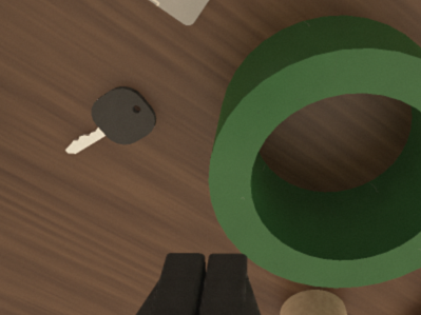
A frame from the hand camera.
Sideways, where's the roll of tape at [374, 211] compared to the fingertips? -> 6.6 centimeters right or so.
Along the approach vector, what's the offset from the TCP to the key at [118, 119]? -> Roughly 9.7 centimeters ahead of the tips.
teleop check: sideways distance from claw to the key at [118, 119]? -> Close to 5.4 centimeters left.
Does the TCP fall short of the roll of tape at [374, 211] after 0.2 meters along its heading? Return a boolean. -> false
